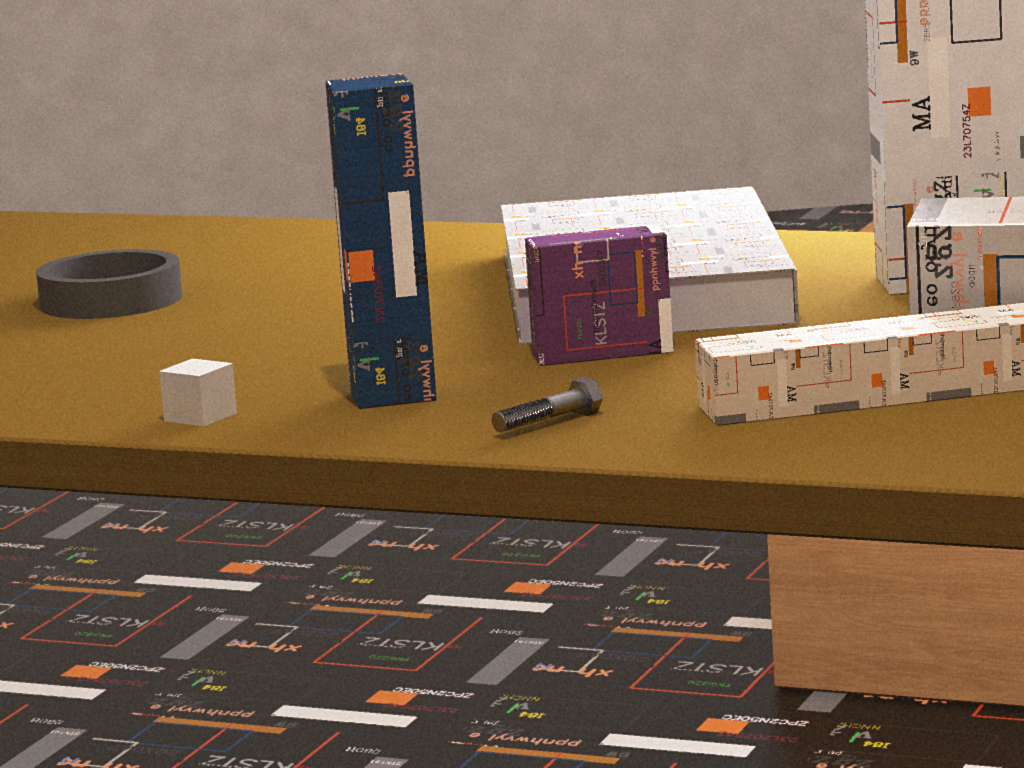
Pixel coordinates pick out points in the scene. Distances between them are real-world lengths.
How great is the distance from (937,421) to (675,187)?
3717mm

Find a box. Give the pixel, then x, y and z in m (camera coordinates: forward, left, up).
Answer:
(381,240), at (1.921, 0.073, 0.080)

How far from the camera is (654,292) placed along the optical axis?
2008mm

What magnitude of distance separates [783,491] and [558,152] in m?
3.784

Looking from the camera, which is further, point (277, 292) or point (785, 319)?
point (277, 292)

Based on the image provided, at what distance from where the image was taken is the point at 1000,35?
6.836ft

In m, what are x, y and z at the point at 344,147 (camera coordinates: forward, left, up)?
(1.905, 0.092, 0.130)

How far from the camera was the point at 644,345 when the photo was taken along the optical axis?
2015 millimetres

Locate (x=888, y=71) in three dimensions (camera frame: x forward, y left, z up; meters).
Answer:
(2.085, -0.227, 0.188)

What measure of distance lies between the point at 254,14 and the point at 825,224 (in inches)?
37.65

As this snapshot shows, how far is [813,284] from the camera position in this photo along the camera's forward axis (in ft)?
7.090

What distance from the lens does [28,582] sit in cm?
390.9

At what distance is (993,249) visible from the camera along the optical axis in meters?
1.930

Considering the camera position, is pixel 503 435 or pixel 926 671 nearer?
pixel 503 435

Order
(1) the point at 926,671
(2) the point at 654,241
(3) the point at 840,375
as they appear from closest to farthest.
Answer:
(3) the point at 840,375
(2) the point at 654,241
(1) the point at 926,671

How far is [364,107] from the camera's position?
74.86 inches

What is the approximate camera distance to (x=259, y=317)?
2174mm

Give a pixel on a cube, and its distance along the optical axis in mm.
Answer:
[198,392], 1926 mm

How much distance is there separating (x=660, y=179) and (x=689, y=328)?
3.485m
